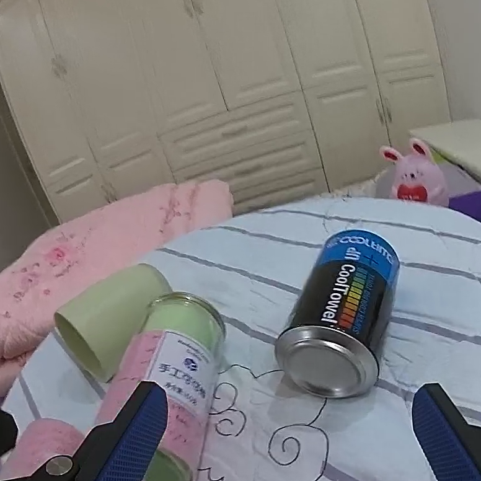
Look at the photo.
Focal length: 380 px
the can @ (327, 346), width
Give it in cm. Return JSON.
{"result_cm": 5.9}
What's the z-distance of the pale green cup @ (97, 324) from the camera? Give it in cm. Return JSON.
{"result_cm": 28.9}
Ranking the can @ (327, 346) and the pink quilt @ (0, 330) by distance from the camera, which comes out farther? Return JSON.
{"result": "pink quilt"}
